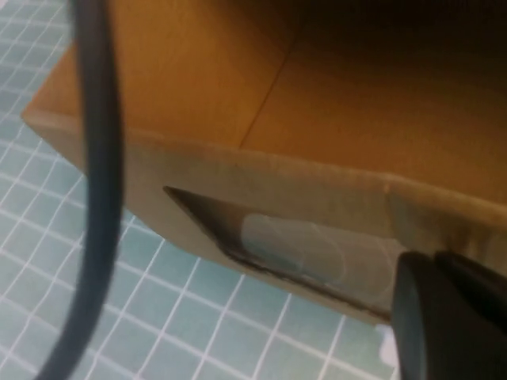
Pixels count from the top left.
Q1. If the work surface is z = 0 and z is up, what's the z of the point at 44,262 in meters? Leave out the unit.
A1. 0.000

